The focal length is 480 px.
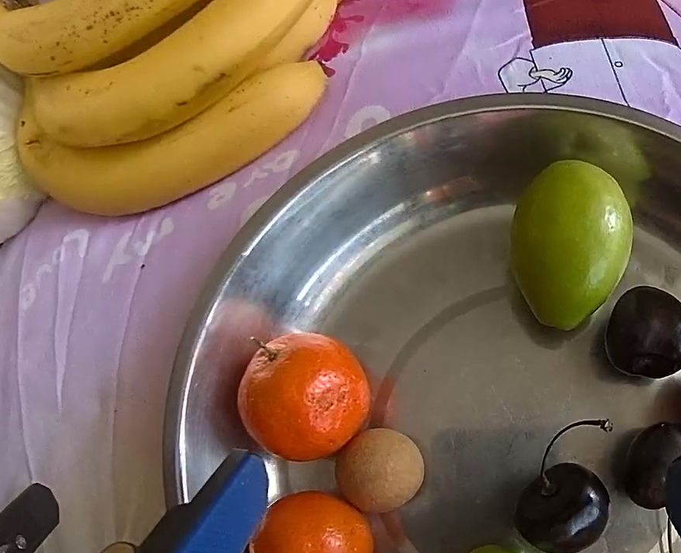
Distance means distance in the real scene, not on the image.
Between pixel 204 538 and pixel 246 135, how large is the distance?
17.1cm

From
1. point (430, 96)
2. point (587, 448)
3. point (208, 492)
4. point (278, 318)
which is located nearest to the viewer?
point (208, 492)

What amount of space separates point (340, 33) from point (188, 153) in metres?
0.108

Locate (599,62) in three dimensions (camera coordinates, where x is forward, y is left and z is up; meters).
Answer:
(0.186, -0.116, 0.106)

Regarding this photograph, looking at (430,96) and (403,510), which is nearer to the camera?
(403,510)

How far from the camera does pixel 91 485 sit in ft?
0.586

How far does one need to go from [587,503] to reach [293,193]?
13.2 cm

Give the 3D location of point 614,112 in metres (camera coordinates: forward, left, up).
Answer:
(0.138, -0.090, 0.059)

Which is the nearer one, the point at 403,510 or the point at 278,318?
the point at 403,510

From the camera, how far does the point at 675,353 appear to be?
0.370ft

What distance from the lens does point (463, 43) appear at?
0.695 feet

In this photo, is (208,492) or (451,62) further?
(451,62)

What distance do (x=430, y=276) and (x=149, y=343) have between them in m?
0.121

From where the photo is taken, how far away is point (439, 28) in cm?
22.1

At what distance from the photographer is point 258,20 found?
7.03 inches

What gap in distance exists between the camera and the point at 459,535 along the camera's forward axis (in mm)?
133

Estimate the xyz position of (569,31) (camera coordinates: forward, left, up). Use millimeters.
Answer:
(199, -107, 128)

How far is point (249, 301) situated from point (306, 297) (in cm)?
2.1

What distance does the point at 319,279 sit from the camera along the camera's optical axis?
17.0 centimetres

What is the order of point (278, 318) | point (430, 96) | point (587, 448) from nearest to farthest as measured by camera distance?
point (587, 448), point (278, 318), point (430, 96)

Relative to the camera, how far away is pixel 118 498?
6.78 inches

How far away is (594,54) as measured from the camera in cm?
18.9

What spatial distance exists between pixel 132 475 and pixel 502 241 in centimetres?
17.5
